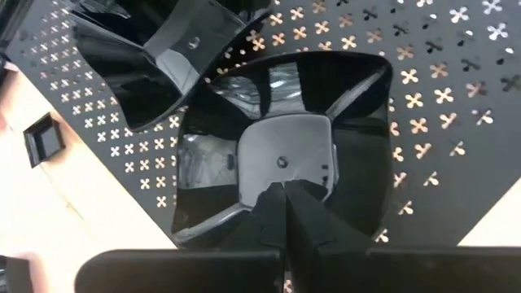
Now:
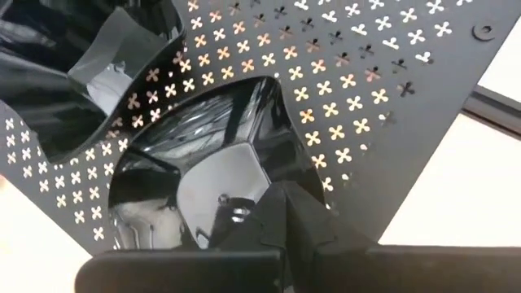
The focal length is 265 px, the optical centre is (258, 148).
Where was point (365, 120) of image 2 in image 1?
[454, 114]
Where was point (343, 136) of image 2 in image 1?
[426, 130]
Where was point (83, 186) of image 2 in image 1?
[150, 155]
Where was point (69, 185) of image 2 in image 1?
[137, 153]
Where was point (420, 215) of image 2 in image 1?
[484, 226]
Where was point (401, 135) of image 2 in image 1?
[498, 135]
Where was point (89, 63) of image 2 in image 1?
[164, 37]
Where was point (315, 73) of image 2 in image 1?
[400, 60]
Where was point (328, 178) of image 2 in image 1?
[403, 174]
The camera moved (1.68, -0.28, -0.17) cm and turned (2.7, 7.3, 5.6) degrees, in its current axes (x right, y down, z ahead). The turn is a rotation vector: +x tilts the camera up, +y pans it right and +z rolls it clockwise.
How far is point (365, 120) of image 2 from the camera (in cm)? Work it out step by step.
Same point in image 1: (454, 114)
Lens distortion: small
With the camera's turn undone = (454, 114) rotated by (-2.7, -7.3, -5.6) degrees = (402, 113)
Parallax in x = 402 - 365 = 37 px
Pixels from centre = 402 - 258 = 144 px
Depth = (focal length * move right - pixels from centre * move ahead) / parallax = (265 * 1.68 - 144 * (-0.17)) / 37 = (445.2 - (-24.48)) / 37 = 469.68 / 37 = 12.7 cm
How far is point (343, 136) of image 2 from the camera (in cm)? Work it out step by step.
Same point in image 1: (426, 130)
Lens distortion: small
With the camera's turn undone = (426, 130) rotated by (-2.7, -7.3, -5.6) degrees = (380, 130)
Parallax in x = 380 - 343 = 37 px
Pixels from centre = 380 - 258 = 122 px
Depth = (focal length * move right - pixels from centre * move ahead) / parallax = (265 * 1.68 - 122 * (-0.17)) / 37 = (445.2 - (-20.74)) / 37 = 465.94 / 37 = 12.6 cm
